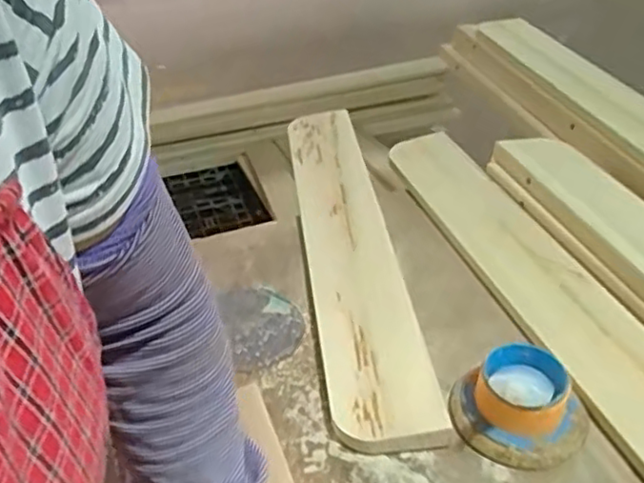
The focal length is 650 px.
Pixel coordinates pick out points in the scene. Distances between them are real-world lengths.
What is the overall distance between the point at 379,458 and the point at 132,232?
0.345m

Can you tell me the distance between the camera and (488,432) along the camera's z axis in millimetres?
557

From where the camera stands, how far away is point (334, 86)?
225.8 cm

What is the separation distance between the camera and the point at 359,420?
56.1 centimetres

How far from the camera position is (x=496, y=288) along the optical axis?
2.314ft

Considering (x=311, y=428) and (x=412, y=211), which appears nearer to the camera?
(x=311, y=428)

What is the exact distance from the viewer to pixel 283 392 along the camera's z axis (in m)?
0.610

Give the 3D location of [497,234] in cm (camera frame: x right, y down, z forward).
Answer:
(20.5, -0.8, 76.5)

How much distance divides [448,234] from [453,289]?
3.27 inches

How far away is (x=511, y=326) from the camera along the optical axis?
0.663m

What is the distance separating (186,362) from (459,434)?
0.305 meters

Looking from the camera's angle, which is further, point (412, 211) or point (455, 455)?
point (412, 211)

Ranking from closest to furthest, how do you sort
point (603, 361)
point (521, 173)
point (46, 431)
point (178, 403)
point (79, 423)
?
1. point (46, 431)
2. point (79, 423)
3. point (178, 403)
4. point (603, 361)
5. point (521, 173)

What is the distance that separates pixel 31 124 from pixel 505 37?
1023mm

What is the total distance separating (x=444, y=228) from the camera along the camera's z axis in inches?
31.08

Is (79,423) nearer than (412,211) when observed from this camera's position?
Yes

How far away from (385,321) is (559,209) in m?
0.261

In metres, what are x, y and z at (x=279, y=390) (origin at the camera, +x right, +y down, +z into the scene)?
(-0.040, 0.140, 0.612)

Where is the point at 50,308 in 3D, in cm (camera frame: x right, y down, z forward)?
(-8.9, 2.2, 21.2)

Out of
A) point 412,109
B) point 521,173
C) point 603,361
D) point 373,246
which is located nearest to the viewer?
point 603,361

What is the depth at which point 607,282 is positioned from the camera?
26.59 inches

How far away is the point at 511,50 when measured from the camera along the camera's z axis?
42.32 inches

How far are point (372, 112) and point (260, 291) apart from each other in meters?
1.741
